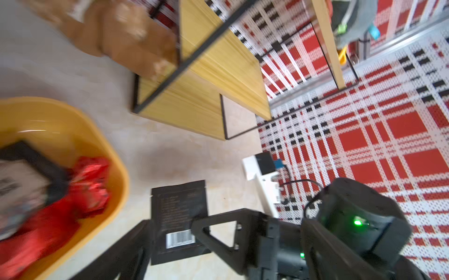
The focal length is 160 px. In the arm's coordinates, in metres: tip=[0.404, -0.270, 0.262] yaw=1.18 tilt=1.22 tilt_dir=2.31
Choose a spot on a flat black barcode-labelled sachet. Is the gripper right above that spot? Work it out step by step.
Flat black barcode-labelled sachet: at (179, 213)
Spot straight below the gripper: (100, 235)
Error right in the image ≈ 0.053 m
Error up in the image ≈ 0.024 m
Image right, in the arm's axes = (cos(yaw), sin(yaw)) = (cos(1.18), sin(1.18)) = (0.381, 0.925)
Image up, in the arm's axes = (-sin(yaw), cos(yaw)) = (-0.925, 0.381)
Move = error right · image right + error up · image up = 0.053 · (0.381, 0.925) + 0.024 · (-0.925, 0.381) = (-0.002, 0.058) m
Target = tip + move = (0.404, -0.270) + (-0.002, 0.058) = (0.402, -0.212) m
Length of the move = √((-0.002)² + 0.058²) = 0.058 m
Lined up (within 0.02 m)? 0.058 ≥ 0.02, so no
